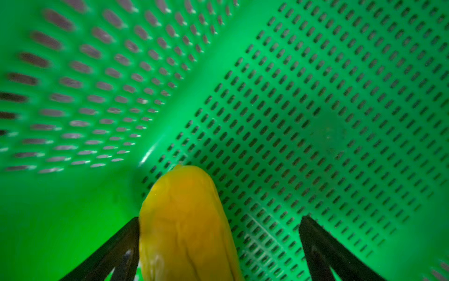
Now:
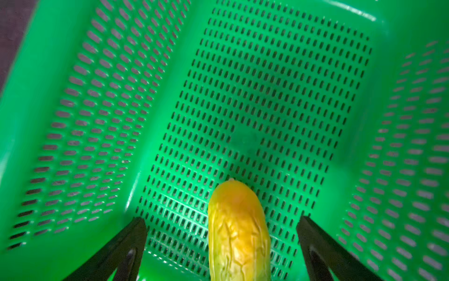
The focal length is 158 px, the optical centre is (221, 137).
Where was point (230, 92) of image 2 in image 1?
[323, 58]
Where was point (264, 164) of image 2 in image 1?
[332, 169]
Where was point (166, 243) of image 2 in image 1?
hidden
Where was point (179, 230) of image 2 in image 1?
hidden
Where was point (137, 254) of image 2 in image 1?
on the gripper
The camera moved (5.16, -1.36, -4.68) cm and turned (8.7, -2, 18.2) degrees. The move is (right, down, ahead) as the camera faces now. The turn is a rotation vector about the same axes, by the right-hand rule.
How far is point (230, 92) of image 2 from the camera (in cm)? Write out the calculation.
In image 1: (323, 58)
Lens distortion: small, but non-square pixels can throw off triangulation
Depth by eye ≈ 17.0 cm
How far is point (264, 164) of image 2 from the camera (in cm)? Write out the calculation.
In image 1: (332, 169)
Lens distortion: small
With the camera's turn undone = (332, 169) rotated by (-8.7, 2, -18.2) degrees = (352, 156)
Shift in x = 352 − 264 = 88 px
Pixels from centre = 352 − 221 = 131 px
Depth = (focal length × move right − pixels from centre × move ahead) ÷ shift = (158 × 5.16 − 131 × (-4.68)) ÷ 88 = (815.28 − (-613.08)) ÷ 88 = 1428.36 ÷ 88 = 16.2 cm
